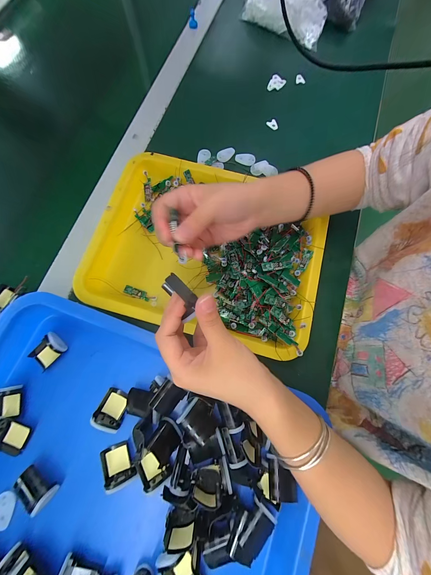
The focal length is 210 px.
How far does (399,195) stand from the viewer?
23.9 cm

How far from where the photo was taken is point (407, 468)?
19.0 cm

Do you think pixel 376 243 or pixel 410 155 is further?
pixel 376 243

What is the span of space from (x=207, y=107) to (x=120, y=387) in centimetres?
53.0

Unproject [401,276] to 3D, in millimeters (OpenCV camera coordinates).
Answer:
(195, -12, 226)

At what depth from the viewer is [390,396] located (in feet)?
0.703

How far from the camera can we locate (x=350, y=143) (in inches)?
20.00

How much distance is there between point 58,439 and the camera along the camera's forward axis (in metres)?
0.271

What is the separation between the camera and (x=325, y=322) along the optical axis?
319 mm

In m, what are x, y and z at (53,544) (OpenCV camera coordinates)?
(-0.182, 0.287, 0.238)

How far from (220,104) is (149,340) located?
19.07 inches

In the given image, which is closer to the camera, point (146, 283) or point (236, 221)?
point (236, 221)

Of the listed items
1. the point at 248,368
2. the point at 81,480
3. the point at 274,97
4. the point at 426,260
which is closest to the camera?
the point at 248,368

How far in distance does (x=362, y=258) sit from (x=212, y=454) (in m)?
0.343

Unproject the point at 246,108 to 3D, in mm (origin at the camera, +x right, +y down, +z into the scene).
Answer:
(63, -375, 452)

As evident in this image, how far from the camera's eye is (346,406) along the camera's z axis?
0.308m

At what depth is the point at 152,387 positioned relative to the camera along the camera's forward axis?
27.4 centimetres

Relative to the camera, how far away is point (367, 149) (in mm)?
271

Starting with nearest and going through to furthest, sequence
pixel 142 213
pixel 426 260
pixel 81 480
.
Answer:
pixel 426 260, pixel 81 480, pixel 142 213

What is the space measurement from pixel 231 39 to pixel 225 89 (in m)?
0.179

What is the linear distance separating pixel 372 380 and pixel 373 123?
1.785 ft

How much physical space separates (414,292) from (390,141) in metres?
0.165

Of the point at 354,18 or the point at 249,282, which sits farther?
the point at 354,18
